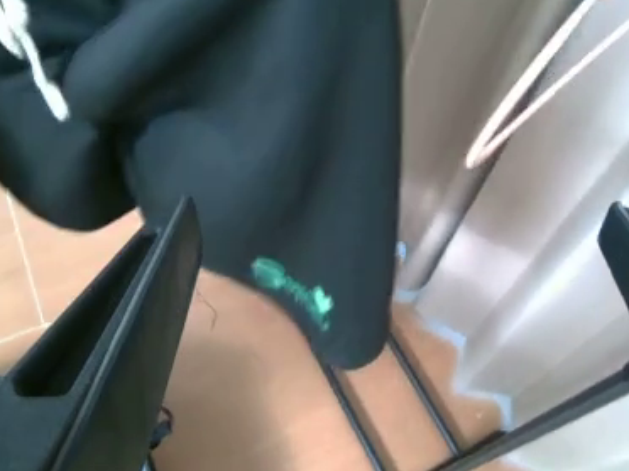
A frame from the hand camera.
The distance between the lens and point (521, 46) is 0.73 m.
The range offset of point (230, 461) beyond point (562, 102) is 0.44 m.
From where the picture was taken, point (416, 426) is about 1.18 m away.
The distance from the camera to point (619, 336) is 0.78 m.
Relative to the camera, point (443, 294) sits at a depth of 1.16 m.
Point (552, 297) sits 0.81 m from the camera.
